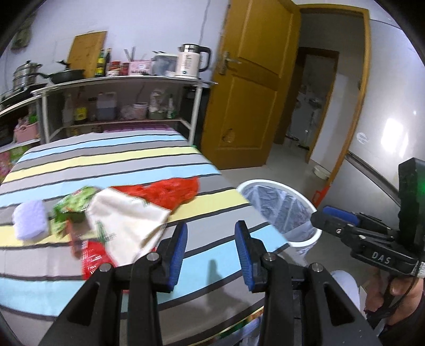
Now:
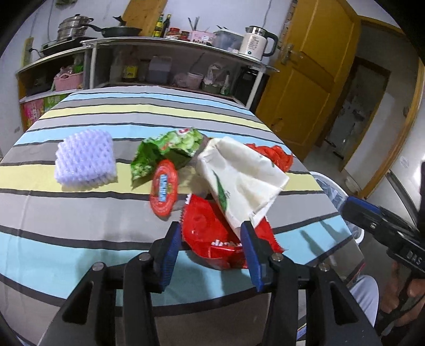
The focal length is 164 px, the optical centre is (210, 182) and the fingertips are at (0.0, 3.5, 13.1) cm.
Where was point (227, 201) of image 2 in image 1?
[107, 244]
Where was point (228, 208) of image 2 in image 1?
[109, 249]
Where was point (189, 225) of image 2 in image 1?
[87, 263]
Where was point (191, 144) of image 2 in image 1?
[82, 202]
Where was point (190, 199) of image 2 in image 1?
[87, 244]
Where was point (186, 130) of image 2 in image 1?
[79, 190]
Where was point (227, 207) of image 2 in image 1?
[108, 248]
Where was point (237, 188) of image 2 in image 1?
[122, 229]
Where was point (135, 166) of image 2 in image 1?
[56, 223]
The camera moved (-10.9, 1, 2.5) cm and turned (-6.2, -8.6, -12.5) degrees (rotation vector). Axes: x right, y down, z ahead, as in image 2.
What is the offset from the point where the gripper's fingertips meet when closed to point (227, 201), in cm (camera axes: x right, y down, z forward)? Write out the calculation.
Same point in image 1: (107, 244)
Lens distortion: too large to triangulate
Depth by eye ≈ 13.2 cm
Right of the camera = (x - centre x) × depth / focal length = (227 - 210) × 13.2 / 164 = 1.4 cm
Down from the camera = (y - centre y) × depth / focal length = (201 - 182) × 13.2 / 164 = 1.5 cm
Offset = (right, down, depth) - fingertips = (1.4, 1.5, 13.2) - (0.0, 3.5, 13.1) = (1.4, -2.0, 0.1) cm
Between the fingers? no
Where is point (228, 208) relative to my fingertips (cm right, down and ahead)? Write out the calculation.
Same point in image 1: (109, 249)
Lens distortion: too large to triangulate
Depth by eye ≈ 13.0 cm
Right of the camera = (x - centre x) × depth / focal length = (228 - 210) × 13.0 / 164 = 1.4 cm
Down from the camera = (y - centre y) × depth / focal length = (208 - 182) × 13.0 / 164 = 2.1 cm
Offset = (right, down, depth) - fingertips = (1.4, 2.1, 13.0) - (0.0, 3.5, 13.1) = (1.4, -1.4, -0.1) cm
Between the fingers? maybe
